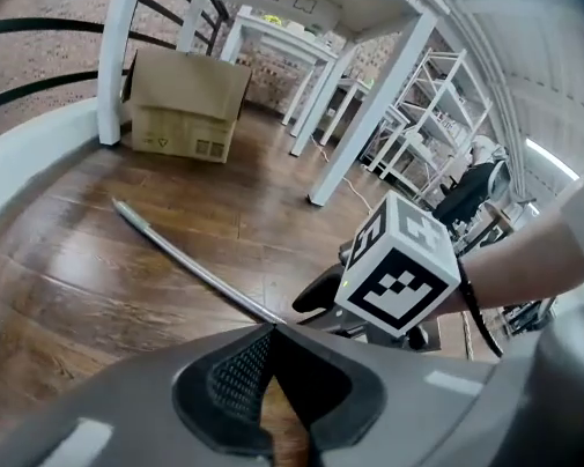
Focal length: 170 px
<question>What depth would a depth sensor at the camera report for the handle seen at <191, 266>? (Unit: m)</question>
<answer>~0.246 m.</answer>
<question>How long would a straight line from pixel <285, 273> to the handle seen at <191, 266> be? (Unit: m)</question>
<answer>~0.176 m.</answer>
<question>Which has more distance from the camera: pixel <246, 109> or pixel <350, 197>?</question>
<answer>Pixel <246, 109>.</answer>
